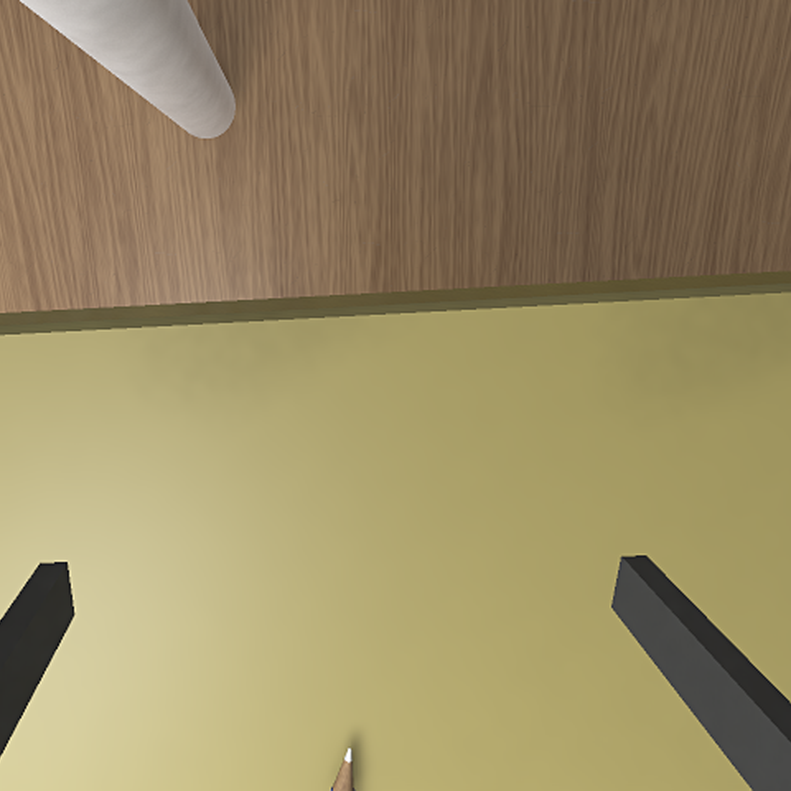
Fingers up or down in cam image for the surface at (65, 661) = down
lateral correction for the surface at (735, 460) (cm) = 10.8 to the right
the surface at (65, 661) left or right of hand = left
the surface at (735, 460) offset from the fingertips along pointing direction (cm) = 4.7
forward reach from fingertips to the surface at (65, 661) (cm) = 4.5
